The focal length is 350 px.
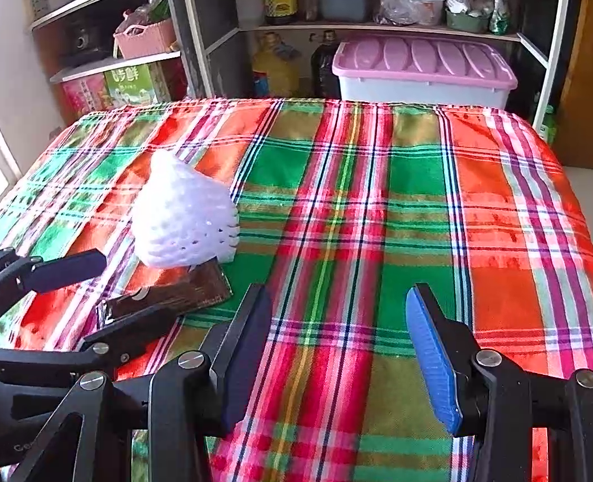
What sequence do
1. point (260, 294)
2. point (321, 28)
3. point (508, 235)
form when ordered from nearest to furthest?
1. point (260, 294)
2. point (508, 235)
3. point (321, 28)

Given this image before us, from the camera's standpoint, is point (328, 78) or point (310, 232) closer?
point (310, 232)

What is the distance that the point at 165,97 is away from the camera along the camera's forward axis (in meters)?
1.096

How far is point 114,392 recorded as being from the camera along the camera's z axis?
2.92 inches

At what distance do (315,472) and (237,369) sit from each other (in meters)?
0.086

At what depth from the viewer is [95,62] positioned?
3.259ft

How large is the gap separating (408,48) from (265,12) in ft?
1.637

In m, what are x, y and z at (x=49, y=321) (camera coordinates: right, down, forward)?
(-0.177, 0.061, 0.197)

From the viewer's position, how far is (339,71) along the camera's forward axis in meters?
0.849

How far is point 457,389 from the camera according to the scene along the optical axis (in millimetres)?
69

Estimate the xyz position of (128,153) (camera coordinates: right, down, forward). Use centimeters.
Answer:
(-17.6, -8.5, 32.3)

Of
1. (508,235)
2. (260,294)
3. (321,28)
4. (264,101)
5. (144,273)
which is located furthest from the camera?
(321,28)

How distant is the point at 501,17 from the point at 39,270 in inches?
48.47

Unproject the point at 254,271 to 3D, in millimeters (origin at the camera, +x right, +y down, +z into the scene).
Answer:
(-25, 19, 209)

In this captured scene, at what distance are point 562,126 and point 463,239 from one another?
1.044 m

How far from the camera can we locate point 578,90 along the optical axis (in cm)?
72.9

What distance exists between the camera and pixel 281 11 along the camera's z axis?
96.8cm

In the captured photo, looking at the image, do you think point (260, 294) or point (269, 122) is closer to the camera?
point (260, 294)

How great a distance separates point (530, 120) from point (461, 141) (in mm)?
851

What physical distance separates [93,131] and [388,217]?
373 mm

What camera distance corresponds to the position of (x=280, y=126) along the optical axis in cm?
30.3

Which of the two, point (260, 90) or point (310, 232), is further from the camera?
point (260, 90)

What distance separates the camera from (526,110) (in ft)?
2.829
